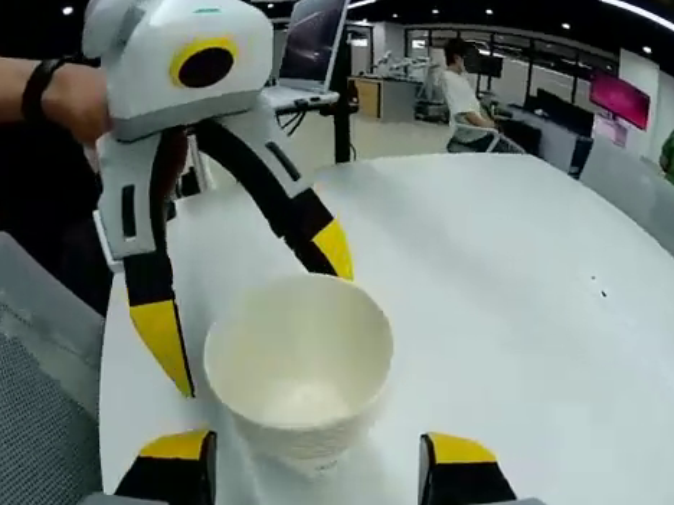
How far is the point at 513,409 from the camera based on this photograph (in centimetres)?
18.9

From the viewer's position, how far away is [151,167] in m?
0.117

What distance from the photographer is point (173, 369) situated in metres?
0.111

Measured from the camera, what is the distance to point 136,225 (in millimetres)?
110

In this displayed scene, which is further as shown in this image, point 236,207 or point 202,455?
point 236,207

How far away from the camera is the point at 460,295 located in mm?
296

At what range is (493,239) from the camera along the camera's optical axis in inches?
15.46

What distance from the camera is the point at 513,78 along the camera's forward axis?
12.449 ft

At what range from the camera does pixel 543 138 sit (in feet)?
9.894

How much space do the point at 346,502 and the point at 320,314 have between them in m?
0.126

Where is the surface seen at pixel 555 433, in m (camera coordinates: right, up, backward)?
(0.183, -0.138, -0.166)

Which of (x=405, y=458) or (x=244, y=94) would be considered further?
(x=405, y=458)

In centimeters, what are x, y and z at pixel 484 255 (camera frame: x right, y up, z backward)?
(19.0, 0.1, -35.9)

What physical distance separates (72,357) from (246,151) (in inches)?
10.35

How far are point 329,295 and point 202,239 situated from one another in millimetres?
301

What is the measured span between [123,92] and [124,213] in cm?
5.3

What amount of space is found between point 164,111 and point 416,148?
3524 millimetres

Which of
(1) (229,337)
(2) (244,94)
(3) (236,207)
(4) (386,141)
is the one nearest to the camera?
(1) (229,337)

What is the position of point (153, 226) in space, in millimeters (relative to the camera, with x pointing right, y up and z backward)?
(-80, 14, -116)

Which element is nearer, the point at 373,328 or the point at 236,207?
the point at 373,328

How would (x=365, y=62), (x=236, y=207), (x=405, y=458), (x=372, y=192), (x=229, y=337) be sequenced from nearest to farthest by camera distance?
(x=229, y=337) < (x=405, y=458) < (x=236, y=207) < (x=372, y=192) < (x=365, y=62)

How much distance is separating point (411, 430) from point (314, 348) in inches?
4.50

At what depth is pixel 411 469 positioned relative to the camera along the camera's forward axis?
15.7 cm
